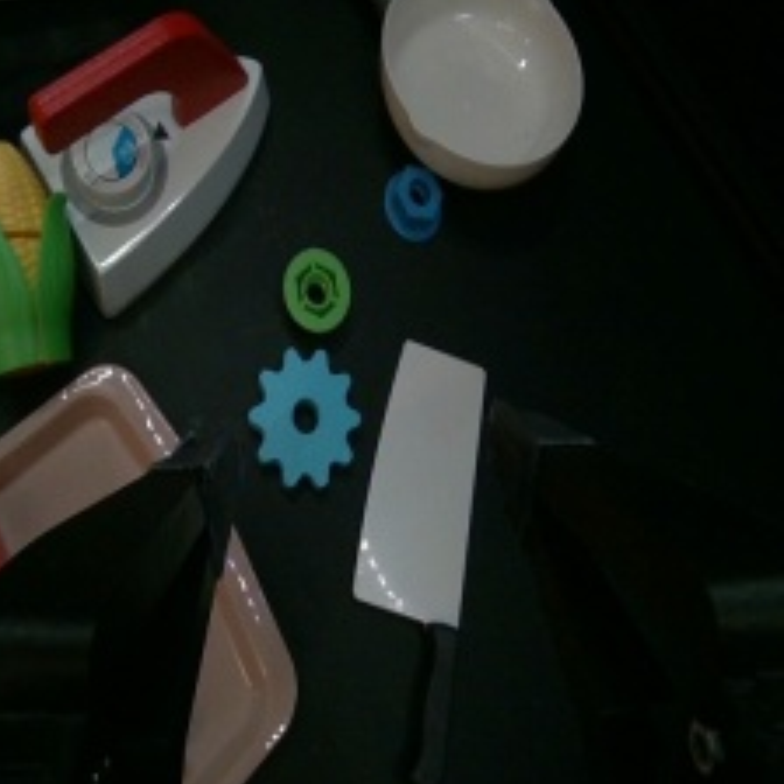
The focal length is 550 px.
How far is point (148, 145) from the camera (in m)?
0.248
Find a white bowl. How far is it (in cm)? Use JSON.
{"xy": [481, 75], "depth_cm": 33.0}
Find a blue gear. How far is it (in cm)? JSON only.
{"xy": [306, 421], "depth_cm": 26.7}
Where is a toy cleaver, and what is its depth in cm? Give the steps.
Position in the image: (432, 540)
Endpoints: (359, 559), (464, 570)
Apparent span = √((464 - 359)² + (570 - 559)²) = 106 px
Physical span ≈ 5.1 cm
Distance from the camera = focal length · physical span / apparent span = 550 · 5.1 / 106 = 26.5 cm
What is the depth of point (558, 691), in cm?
25.6
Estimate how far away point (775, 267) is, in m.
0.342
